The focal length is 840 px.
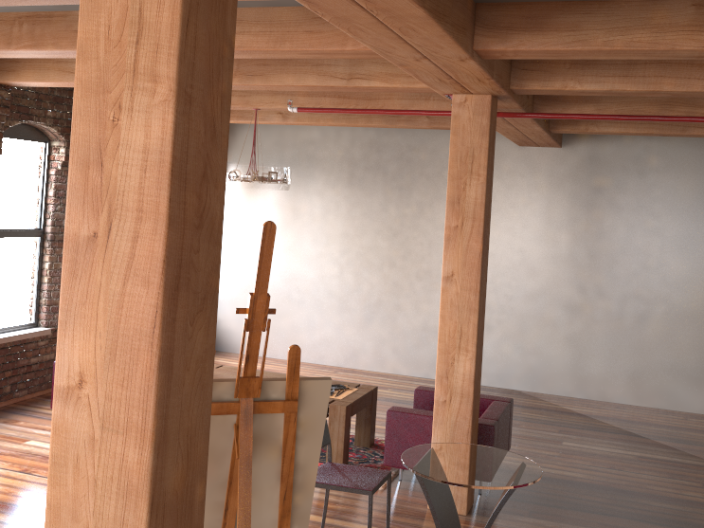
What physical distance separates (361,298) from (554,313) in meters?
2.54

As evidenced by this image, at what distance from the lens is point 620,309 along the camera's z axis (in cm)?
1036

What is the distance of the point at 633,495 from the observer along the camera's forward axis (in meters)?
7.02

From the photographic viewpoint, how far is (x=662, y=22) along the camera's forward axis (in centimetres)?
432

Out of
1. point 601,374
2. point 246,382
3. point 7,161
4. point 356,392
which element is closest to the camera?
point 246,382

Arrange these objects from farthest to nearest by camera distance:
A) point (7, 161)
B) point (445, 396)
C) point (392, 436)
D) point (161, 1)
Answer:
point (7, 161) → point (392, 436) → point (445, 396) → point (161, 1)

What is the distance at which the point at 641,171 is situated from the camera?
33.4 feet

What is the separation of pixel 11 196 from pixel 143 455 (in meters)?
7.24

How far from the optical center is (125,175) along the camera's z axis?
6.59ft

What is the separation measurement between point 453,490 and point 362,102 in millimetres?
3623

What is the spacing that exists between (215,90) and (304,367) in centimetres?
941

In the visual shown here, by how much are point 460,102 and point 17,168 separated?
488 centimetres

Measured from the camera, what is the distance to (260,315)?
2961mm

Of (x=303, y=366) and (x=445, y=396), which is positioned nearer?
(x=445, y=396)

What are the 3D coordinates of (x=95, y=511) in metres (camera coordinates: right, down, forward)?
(-0.62, 0.59, 2.07)

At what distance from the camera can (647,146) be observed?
33.3 feet

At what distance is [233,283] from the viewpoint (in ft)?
39.4

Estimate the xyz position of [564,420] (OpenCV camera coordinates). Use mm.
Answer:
(2319, 1698, 9382)

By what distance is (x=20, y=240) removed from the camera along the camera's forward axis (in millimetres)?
8685

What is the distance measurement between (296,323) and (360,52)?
716cm

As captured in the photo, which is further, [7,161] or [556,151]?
[556,151]

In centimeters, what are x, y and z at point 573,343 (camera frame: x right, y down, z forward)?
(275, 98, 1055)

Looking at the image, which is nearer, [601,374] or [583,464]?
[583,464]
